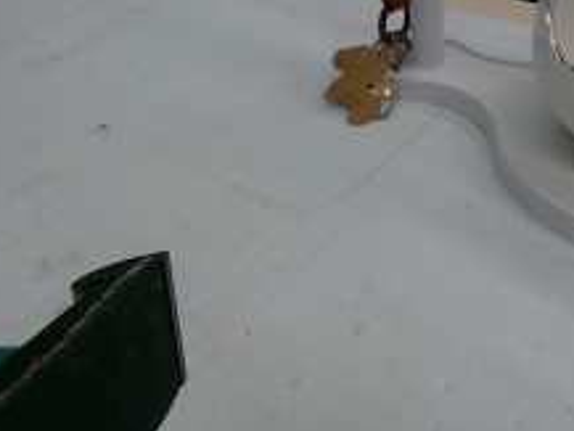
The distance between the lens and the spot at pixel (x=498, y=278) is 230 millimetres.
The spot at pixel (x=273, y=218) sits 283 millimetres from the camera.
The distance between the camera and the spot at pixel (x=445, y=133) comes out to 312 millimetres.
